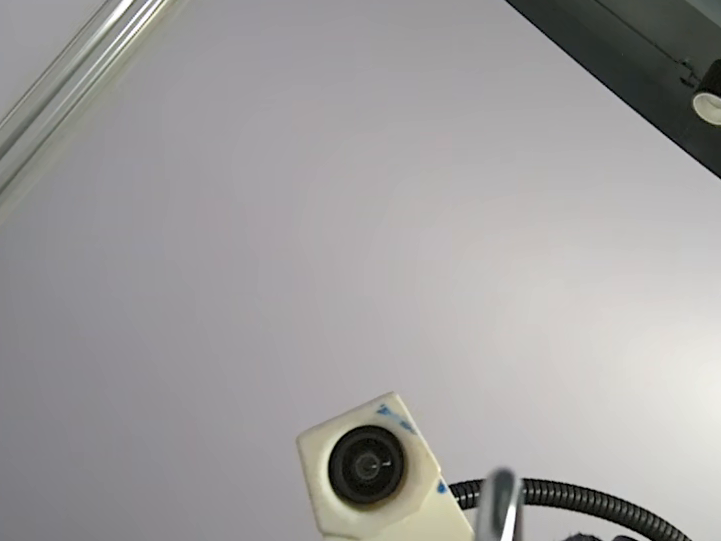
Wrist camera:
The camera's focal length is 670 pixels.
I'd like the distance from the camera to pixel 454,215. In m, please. 0.743 metres from the camera.
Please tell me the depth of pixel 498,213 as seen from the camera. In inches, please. Estimated at 29.1 inches.
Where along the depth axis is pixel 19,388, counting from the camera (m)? Roughly 0.731 metres from the viewpoint.
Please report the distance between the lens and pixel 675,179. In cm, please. I'd say 73.5 centimetres.
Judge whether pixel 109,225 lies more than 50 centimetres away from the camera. Yep.
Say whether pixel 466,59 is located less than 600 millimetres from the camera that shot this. Nope.
